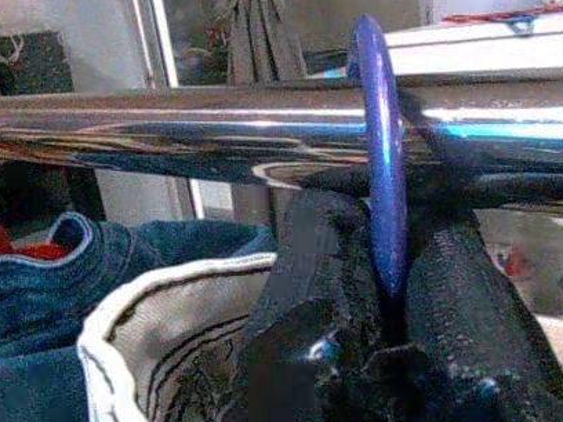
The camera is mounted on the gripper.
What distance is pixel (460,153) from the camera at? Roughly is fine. 8 cm
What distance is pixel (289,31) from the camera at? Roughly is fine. 116 cm
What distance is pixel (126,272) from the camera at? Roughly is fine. 24 cm
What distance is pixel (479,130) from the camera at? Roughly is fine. 8 cm
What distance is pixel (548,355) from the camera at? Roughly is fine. 6 cm
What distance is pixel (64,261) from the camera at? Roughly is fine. 22 cm
